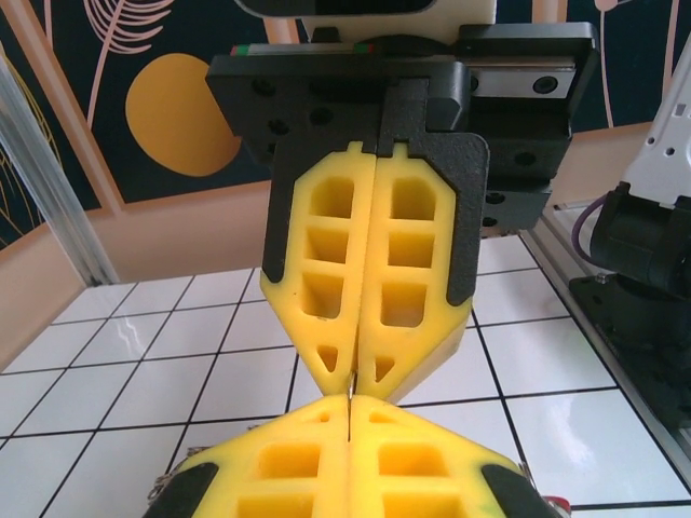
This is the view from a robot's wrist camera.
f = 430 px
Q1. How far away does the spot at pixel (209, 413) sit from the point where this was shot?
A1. About 42.4 centimeters

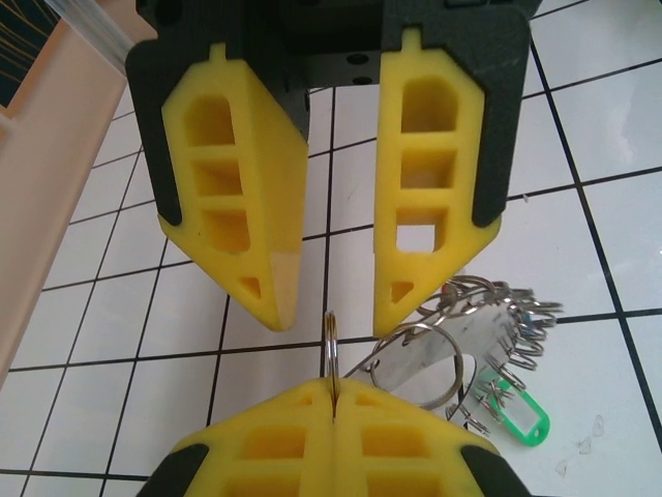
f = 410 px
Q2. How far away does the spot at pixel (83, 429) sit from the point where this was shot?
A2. About 38.1 centimeters

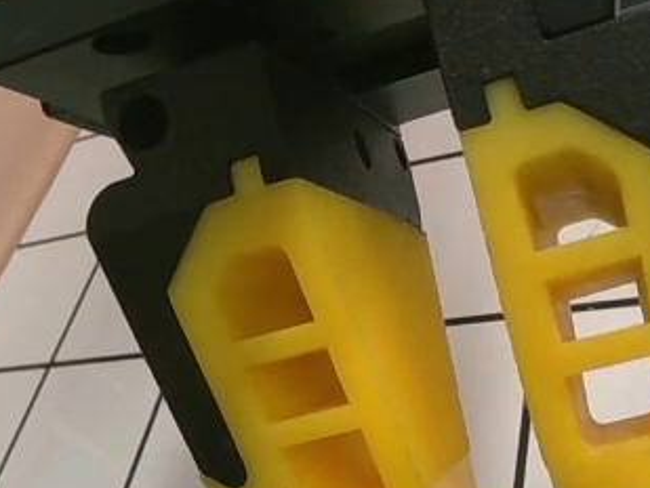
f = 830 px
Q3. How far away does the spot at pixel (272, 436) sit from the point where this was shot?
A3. About 10.2 centimeters

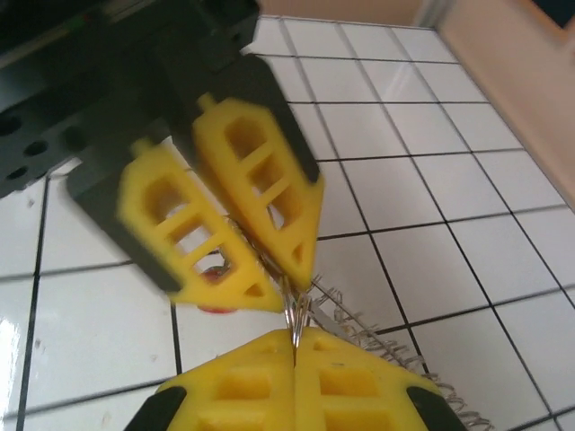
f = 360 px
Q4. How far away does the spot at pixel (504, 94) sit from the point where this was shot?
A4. About 58.2 centimeters

